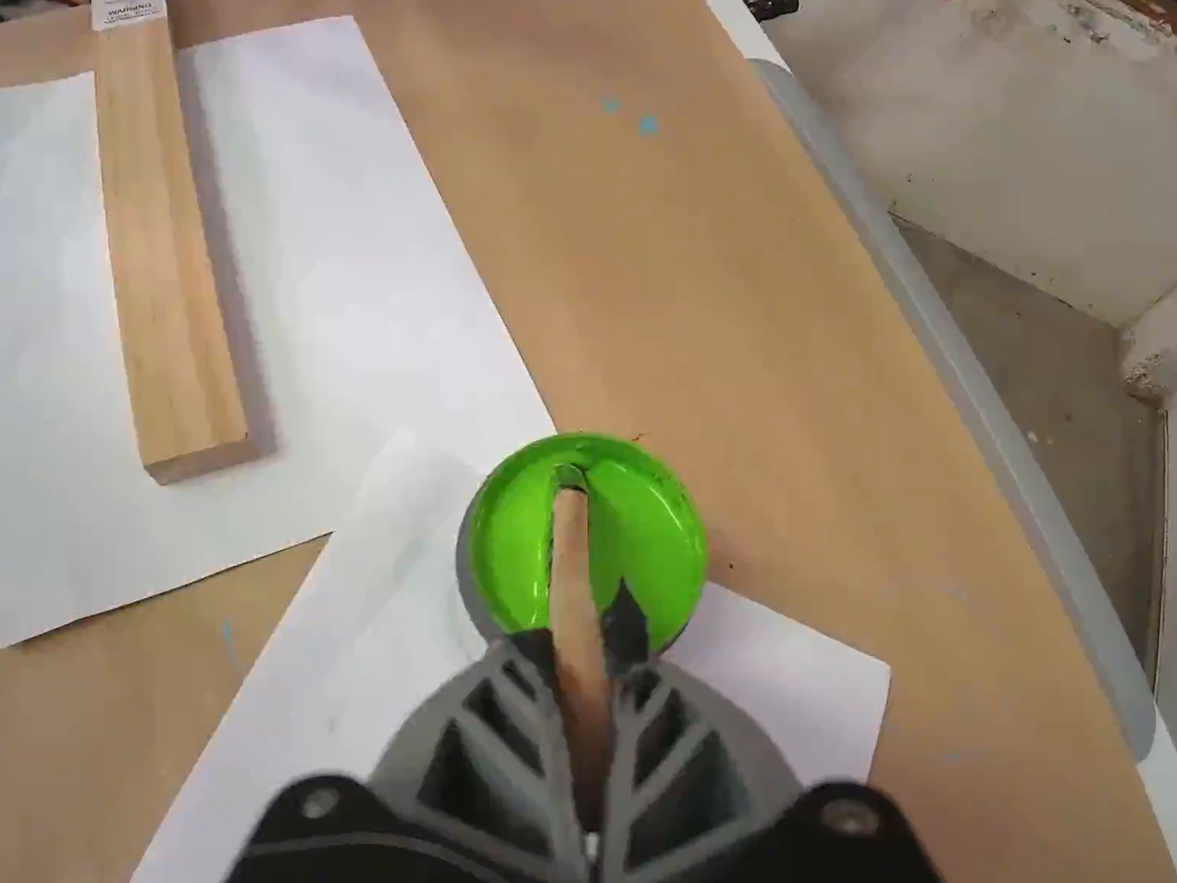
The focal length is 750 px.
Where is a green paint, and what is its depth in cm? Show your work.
Pixel: (647, 539)
Edges: (470, 524), (706, 551)
Size in pixels = sqrt((706 - 470)**2 + (551 - 524)**2) = 238 px
True size ~ 6.8 cm
Depth = focal length * true size / size in pixels = 750 * 6.8 / 238 = 21.4 cm
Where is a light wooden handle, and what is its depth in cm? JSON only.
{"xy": [571, 598], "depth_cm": 13.0}
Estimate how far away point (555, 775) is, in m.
0.088
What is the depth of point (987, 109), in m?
1.270
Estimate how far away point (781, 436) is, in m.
0.326
